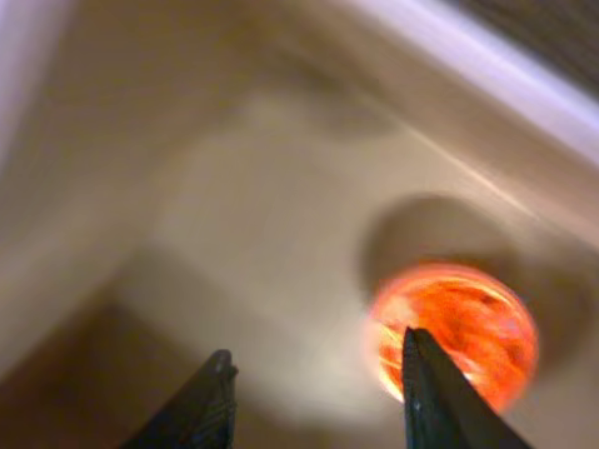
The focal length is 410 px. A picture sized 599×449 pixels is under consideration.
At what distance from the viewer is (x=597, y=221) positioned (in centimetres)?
14.2

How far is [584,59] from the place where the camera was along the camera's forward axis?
0.135 meters

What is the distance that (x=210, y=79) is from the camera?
160 mm

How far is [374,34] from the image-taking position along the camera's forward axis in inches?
5.76

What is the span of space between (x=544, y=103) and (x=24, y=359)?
0.247 metres

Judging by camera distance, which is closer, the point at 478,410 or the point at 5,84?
the point at 478,410

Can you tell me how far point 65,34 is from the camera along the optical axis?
168 mm

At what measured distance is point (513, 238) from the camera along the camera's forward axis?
5.82 inches

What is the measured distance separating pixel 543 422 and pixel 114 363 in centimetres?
18.2

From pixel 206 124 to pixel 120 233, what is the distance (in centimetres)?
6.2

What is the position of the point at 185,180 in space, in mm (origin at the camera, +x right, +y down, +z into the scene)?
(-47, -18, 167)

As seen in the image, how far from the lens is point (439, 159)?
0.486ft

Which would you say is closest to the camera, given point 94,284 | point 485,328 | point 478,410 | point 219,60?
point 478,410

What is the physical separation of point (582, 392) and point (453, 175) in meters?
0.095

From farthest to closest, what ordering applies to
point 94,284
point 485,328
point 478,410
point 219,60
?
point 94,284, point 219,60, point 485,328, point 478,410

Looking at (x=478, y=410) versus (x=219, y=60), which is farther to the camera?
(x=219, y=60)

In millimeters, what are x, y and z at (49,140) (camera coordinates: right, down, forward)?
(-111, -37, 177)

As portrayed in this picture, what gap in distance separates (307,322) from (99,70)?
0.446 feet

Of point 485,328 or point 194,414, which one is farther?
point 485,328

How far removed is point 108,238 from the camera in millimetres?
179

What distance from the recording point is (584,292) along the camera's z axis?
14.6 centimetres

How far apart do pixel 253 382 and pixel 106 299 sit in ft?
0.249

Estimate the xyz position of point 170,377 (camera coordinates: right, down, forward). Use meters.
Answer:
(-0.058, 0.069, 0.182)
